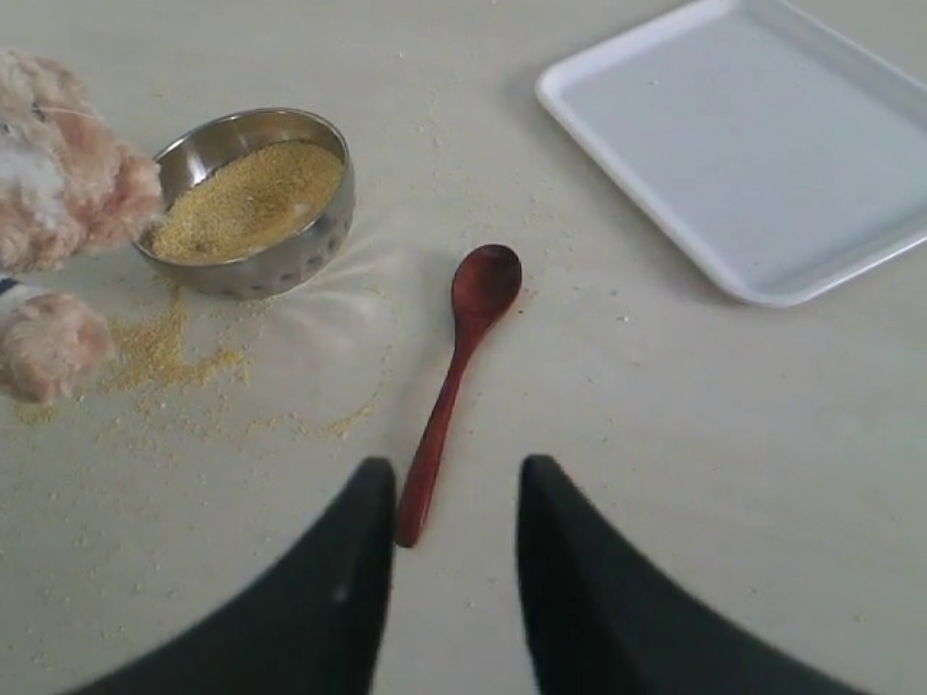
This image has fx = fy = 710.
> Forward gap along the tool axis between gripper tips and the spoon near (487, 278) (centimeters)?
Around 29.5 cm
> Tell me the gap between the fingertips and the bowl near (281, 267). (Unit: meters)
Around 0.300 m
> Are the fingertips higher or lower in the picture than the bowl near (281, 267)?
Lower
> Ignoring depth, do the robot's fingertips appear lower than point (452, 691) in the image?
No
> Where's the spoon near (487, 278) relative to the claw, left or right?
Right
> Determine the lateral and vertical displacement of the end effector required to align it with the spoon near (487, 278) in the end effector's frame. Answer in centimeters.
Right 2.0 cm; down 5.2 cm
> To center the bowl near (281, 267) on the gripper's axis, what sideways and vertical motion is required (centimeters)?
Left 9.6 cm; down 4.1 cm
